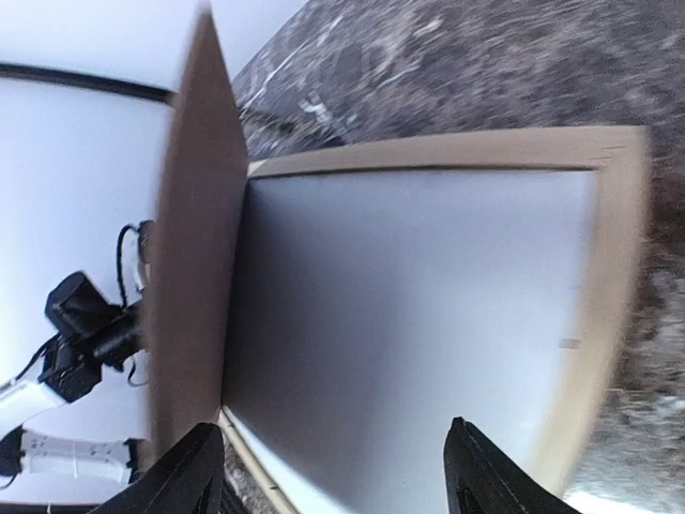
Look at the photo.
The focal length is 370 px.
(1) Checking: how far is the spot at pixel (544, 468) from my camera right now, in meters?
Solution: Around 0.127 m.
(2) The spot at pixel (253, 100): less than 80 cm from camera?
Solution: Yes.
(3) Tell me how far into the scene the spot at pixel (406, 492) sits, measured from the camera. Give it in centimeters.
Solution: Around 18.8 cm.
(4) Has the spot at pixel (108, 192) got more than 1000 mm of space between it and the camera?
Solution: No.
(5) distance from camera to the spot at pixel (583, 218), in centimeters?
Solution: Around 13.1 cm.
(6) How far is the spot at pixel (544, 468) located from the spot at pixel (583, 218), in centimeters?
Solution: Around 11.2 cm.
